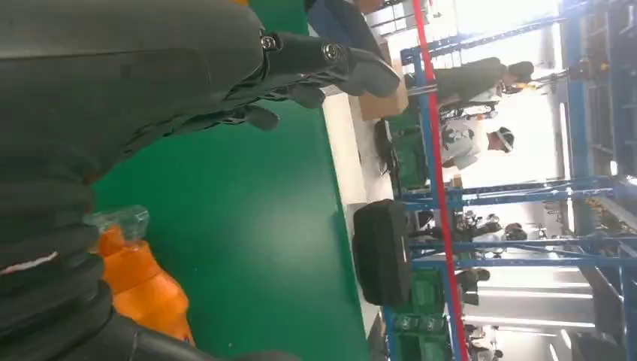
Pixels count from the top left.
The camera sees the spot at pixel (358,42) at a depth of 80.5 cm.
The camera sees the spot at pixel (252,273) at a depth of 40.6 cm.
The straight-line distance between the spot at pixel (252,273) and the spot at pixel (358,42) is 63.9 cm.
